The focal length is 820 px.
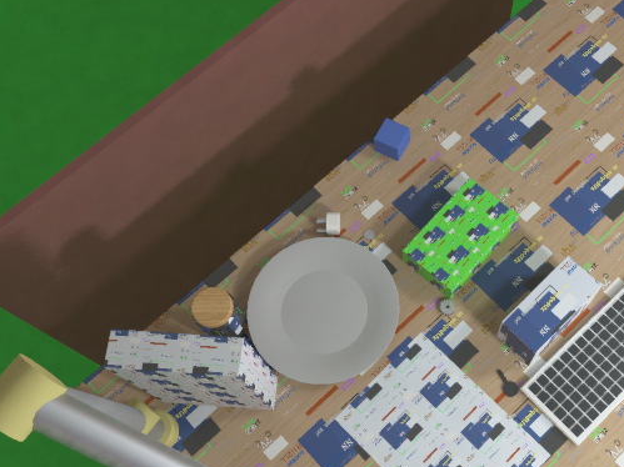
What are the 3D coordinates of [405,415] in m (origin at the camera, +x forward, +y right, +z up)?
(1.369, 0.158, -0.307)

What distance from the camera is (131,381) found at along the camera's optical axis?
1259mm

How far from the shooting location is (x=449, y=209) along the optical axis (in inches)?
56.47

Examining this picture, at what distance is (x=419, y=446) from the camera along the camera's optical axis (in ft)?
4.420

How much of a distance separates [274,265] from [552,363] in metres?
0.515

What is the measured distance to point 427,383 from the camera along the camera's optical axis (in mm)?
1383

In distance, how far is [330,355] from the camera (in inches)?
55.83

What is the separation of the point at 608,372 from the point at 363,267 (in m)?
0.459

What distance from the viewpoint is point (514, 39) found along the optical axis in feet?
5.285

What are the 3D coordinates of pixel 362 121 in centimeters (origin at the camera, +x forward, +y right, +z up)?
(215.4, 13.2, 29.5)

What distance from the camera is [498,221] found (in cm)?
141.4

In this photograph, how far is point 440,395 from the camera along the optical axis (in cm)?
137.3

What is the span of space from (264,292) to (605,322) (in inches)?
23.53

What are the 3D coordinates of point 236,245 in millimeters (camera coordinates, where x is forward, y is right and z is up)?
(2166, -195, -31)

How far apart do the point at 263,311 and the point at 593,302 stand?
0.581 meters

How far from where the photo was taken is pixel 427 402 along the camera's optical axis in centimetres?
137.2
